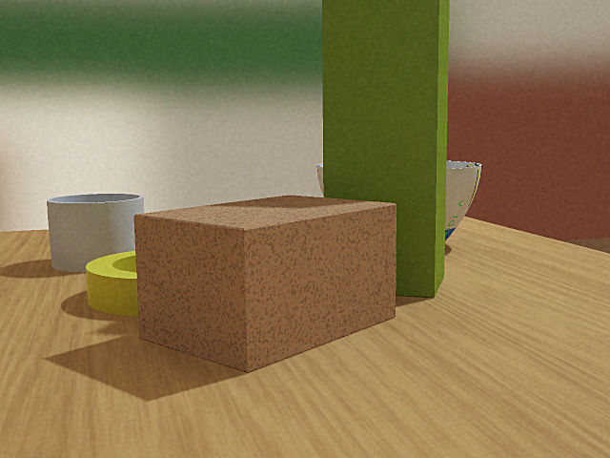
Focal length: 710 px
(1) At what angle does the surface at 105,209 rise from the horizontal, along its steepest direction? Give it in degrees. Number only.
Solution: 90
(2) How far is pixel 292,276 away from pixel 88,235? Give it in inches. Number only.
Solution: 10.7
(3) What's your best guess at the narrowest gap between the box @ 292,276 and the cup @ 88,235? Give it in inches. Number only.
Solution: 6.7
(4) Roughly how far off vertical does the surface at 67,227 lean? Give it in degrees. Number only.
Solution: 0
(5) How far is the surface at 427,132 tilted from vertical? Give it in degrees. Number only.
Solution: 0
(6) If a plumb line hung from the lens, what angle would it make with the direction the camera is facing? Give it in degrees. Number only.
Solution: 81
